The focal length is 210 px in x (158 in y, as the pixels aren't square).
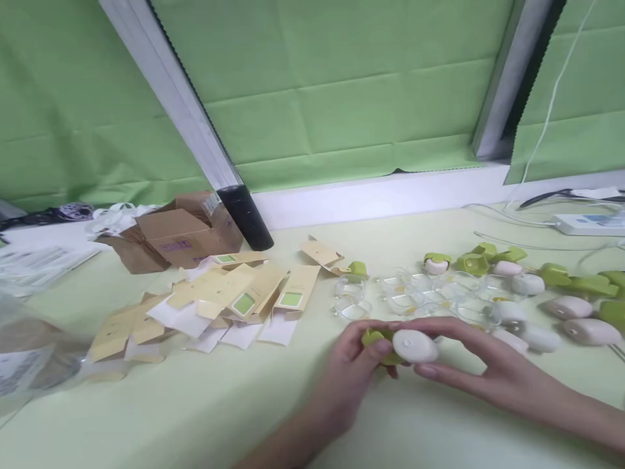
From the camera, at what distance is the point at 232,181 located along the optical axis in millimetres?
618

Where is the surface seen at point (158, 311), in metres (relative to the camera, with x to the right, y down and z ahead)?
(-0.244, 0.161, 0.340)

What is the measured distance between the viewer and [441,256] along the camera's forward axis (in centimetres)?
37.6

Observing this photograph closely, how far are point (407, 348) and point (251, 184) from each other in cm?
64.6

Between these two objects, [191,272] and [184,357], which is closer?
[184,357]

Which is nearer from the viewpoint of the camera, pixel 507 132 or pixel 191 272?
pixel 191 272

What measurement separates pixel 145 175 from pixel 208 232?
1.416ft

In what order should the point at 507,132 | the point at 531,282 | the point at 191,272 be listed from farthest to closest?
the point at 507,132 → the point at 191,272 → the point at 531,282

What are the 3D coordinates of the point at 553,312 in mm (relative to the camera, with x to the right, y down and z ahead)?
(330, 141, 277)

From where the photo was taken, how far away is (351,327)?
0.244 meters

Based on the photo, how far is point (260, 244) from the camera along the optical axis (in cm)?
54.9

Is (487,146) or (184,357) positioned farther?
(487,146)

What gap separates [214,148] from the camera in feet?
1.795

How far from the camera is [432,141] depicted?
1.878ft

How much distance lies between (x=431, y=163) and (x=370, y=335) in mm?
618

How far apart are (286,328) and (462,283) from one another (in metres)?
0.312

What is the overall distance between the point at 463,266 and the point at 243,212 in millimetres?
468

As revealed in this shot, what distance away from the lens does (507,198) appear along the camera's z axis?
0.595 meters

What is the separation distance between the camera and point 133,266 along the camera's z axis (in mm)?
554

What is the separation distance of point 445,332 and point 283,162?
24.33 inches

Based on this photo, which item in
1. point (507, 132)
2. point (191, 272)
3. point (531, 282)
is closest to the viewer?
point (531, 282)

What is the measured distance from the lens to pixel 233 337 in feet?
1.092

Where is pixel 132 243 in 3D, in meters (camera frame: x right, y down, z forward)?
(-0.421, 0.026, 0.502)
